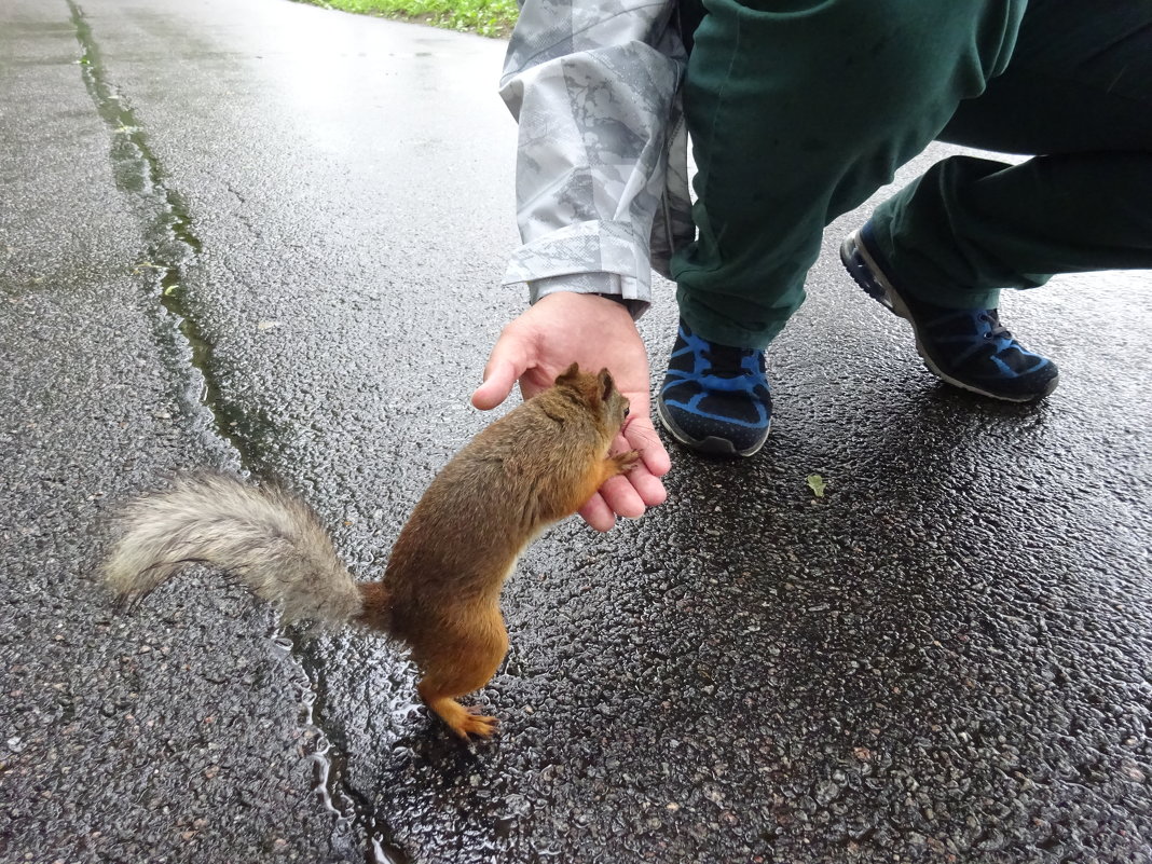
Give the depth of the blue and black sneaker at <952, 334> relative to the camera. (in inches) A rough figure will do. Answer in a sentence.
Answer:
Looking through the camera, the blue and black sneaker at <952, 334> is about 34 inches away.
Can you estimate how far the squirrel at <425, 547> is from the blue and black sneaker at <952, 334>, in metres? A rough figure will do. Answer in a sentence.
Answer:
The squirrel at <425, 547> lies at a distance from the blue and black sneaker at <952, 334> of about 0.57 metres.
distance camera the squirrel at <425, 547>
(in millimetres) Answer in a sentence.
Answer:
The z-distance from the camera to the squirrel at <425, 547> is 530 millimetres.
